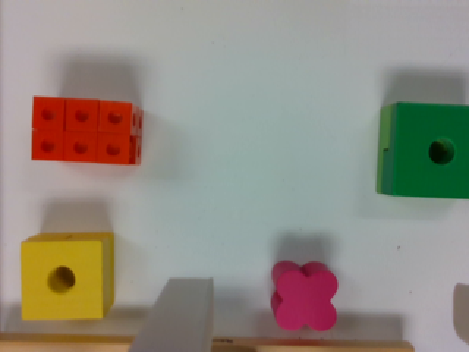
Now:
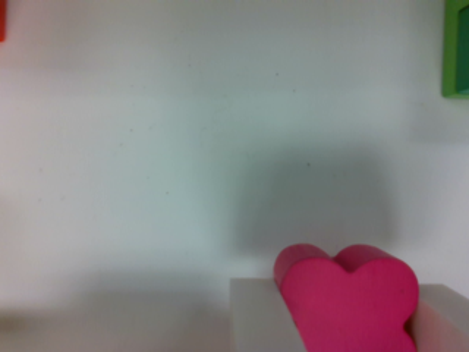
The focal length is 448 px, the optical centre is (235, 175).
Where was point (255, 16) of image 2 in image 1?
[271, 149]
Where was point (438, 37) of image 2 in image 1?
[374, 159]
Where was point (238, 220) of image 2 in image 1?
[260, 259]
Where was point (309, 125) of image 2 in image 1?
[301, 207]
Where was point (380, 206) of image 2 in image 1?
[340, 252]
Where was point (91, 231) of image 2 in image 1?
[182, 263]
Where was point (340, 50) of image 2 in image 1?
[318, 166]
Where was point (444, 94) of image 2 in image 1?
[376, 191]
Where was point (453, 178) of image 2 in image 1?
[382, 237]
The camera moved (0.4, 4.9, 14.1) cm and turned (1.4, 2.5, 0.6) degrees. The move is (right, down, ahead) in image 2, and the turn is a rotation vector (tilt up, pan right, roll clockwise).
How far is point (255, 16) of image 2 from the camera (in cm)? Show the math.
In image 1: (271, 149)
Lens distortion: small
With the camera's turn undone = (271, 149) rotated by (-1.4, -2.5, -0.6) degrees = (251, 160)
Shift in y = 160 − 16 = 144 px
Pixels from centre = 160 − 175 = -15 px
Depth = (focal length × move down − pixels from centre × move ahead) ÷ shift = (448 × 4.9 − (-15) × 14.1) ÷ 144 = (2195.2 − (-211.5)) ÷ 144 = 2406.7 ÷ 144 = 16.7 cm
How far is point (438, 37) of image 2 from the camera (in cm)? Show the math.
In image 1: (374, 159)
Lens distortion: small
With the camera's turn undone = (374, 159) rotated by (-1.4, -2.5, -0.6) degrees = (353, 169)
Shift in y = 169 − 37 = 132 px
Pixels from centre = 169 − 175 = -6 px
Depth = (focal length × move down − pixels from centre × move ahead) ÷ shift = (448 × 4.9 − (-6) × 14.1) ÷ 132 = (2195.2 − (-84.6)) ÷ 132 = 2279.8 ÷ 132 = 17.3 cm
